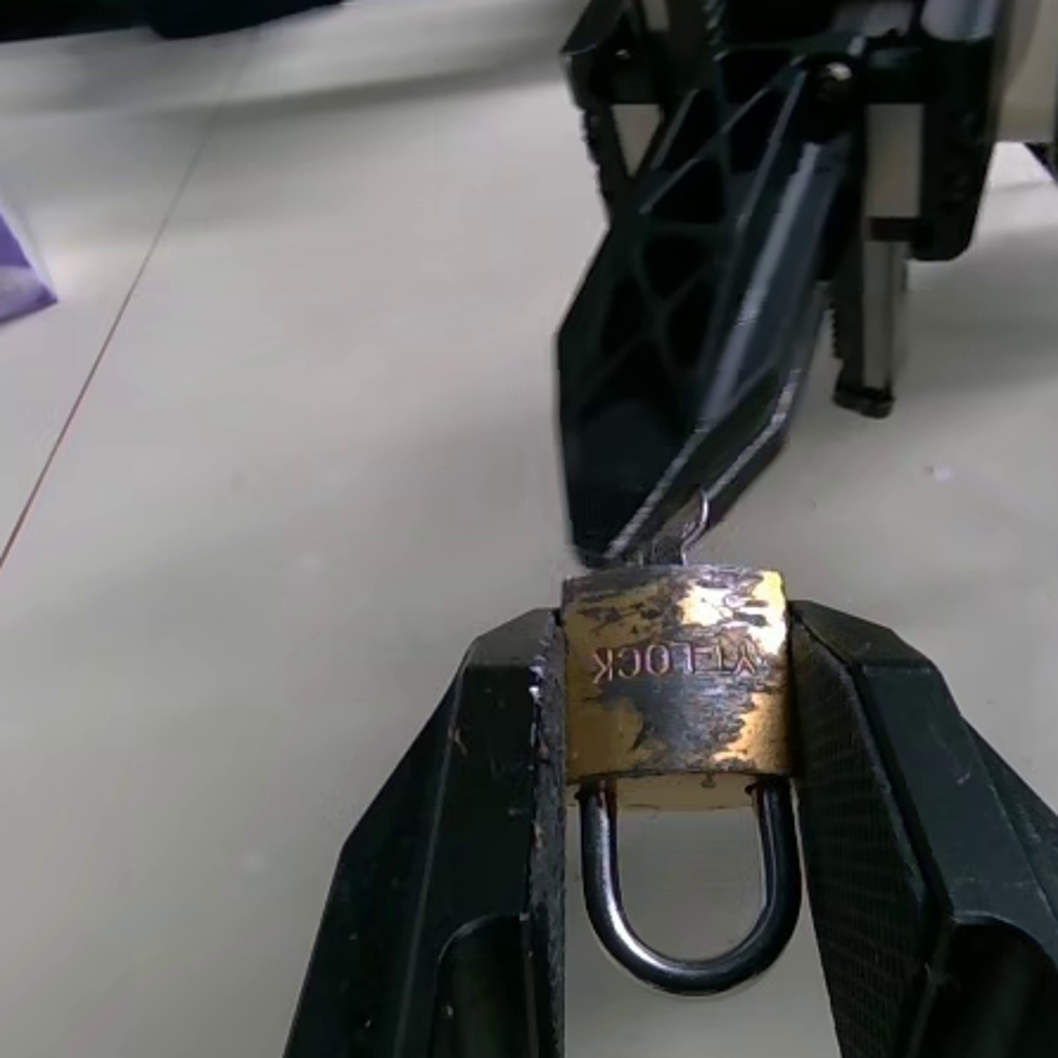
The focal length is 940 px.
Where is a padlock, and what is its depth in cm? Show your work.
Location: (677, 672)
Endpoints: (670, 565), (692, 991)
Apparent size = sqrt((692 - 670)^2 + (991 - 565)^2) = 427 px
Actual size: about 4.0 cm
Distance = focal length * actual size / apparent size = 940 * 4.0 / 427 = 8.8 cm
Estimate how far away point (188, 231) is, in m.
0.426
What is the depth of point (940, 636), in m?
0.228
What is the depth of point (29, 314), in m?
0.390
